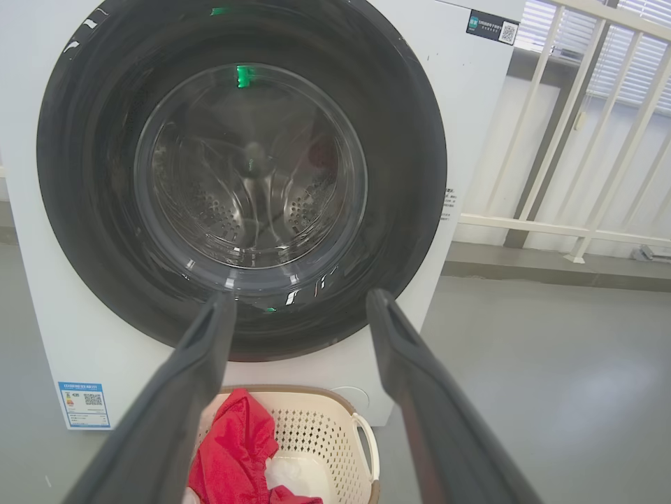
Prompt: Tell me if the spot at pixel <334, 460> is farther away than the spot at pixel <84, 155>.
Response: yes

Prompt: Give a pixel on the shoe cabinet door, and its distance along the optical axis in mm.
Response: I can't spot any shoe cabinet door.

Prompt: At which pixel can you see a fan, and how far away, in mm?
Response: I don't see any fan in this image.

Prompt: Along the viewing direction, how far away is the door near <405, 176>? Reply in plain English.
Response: Seen from the camera, the door near <405, 176> lies at a depth of 422 mm.

